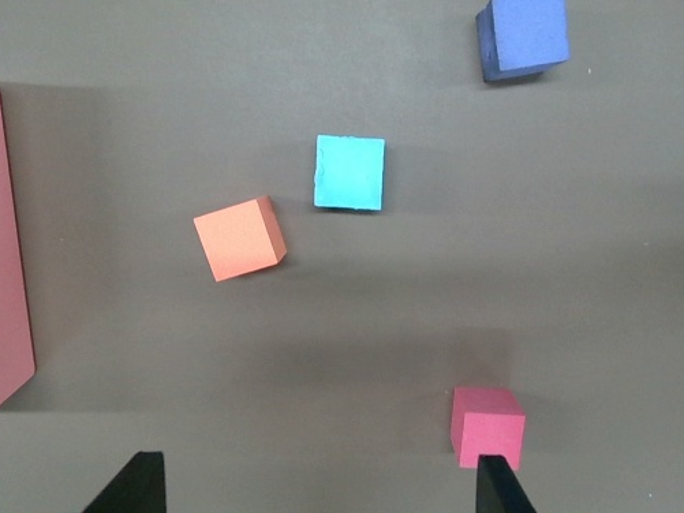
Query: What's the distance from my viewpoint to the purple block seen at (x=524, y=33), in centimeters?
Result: 42.9
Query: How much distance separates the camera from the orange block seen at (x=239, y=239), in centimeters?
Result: 46.9
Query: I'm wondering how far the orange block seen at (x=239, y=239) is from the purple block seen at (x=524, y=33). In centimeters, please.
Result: 29.5
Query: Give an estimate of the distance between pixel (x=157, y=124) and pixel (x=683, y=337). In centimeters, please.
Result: 57.1
